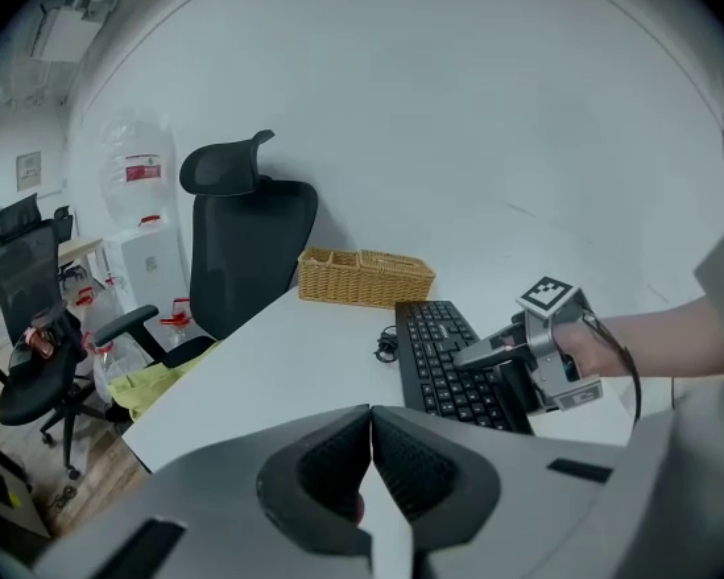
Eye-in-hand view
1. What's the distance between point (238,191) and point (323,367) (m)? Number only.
0.472
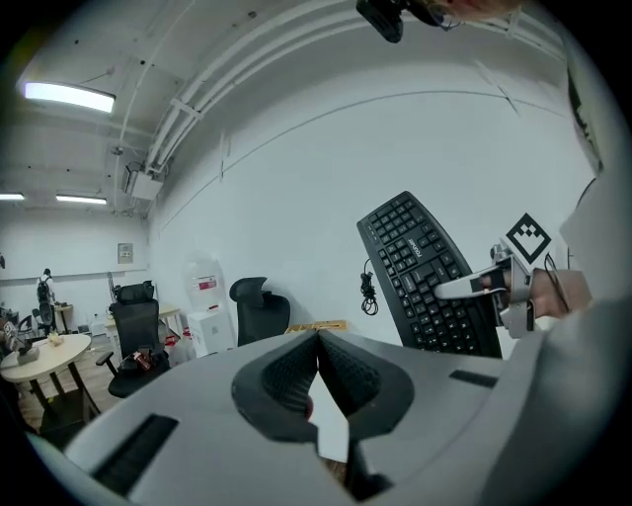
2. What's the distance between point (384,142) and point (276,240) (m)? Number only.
0.884
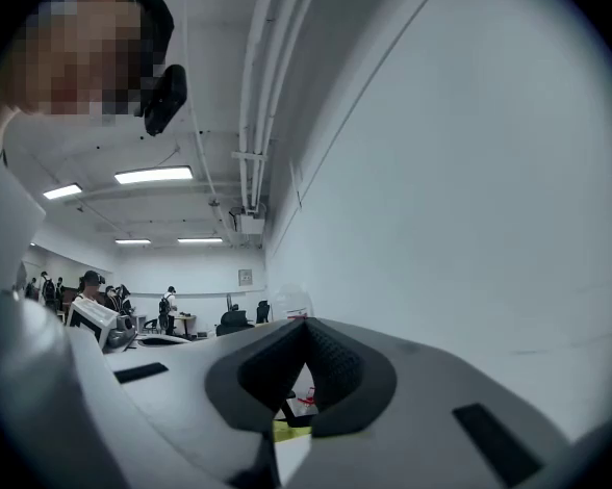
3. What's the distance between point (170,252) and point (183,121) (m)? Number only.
5.282
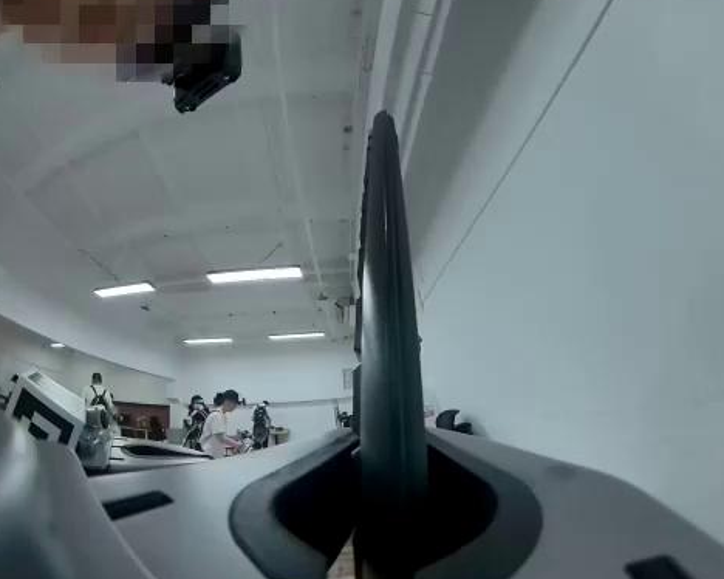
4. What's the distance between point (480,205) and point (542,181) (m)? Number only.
0.473
